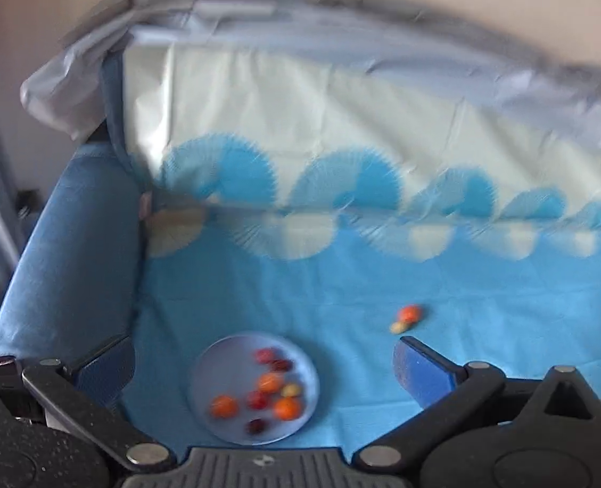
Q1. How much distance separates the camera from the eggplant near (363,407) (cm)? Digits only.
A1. eggplant not found

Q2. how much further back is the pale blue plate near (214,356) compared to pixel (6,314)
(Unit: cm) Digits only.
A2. 19

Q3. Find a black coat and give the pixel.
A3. not in frame

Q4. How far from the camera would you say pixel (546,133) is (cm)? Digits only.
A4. 90

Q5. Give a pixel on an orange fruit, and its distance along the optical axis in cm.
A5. (408,313), 75 cm

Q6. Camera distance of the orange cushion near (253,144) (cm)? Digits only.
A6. not in frame

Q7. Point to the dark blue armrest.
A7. (65,261)

